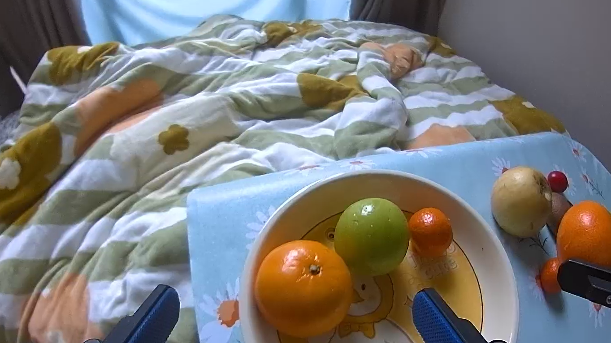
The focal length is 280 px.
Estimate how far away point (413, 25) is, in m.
1.141
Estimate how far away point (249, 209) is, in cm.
23.4
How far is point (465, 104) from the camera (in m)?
0.648
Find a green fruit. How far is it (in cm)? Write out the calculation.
Position in the image: (372, 229)
Opposite edges: (371, 198), (371, 276)
Apparent size = 276 − 198 = 78 px
Physical size ≈ 4.9 cm
Distance from the camera = focal length × physical size ÷ apparent size = 280 × 4.9 ÷ 78 = 17.6 cm
